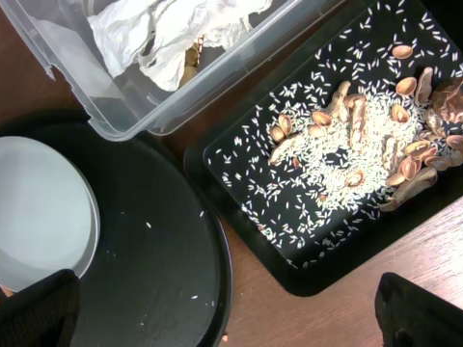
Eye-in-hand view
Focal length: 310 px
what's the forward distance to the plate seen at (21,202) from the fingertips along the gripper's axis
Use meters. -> 0.248 m.
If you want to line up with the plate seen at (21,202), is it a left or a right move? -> Left, no doubt.
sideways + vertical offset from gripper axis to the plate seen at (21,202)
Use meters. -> Go 0.245 m left and 0.115 m down.
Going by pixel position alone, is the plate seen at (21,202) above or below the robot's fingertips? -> The plate seen at (21,202) appears above the robot's fingertips in the camera image.
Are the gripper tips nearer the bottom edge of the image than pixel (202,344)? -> No.
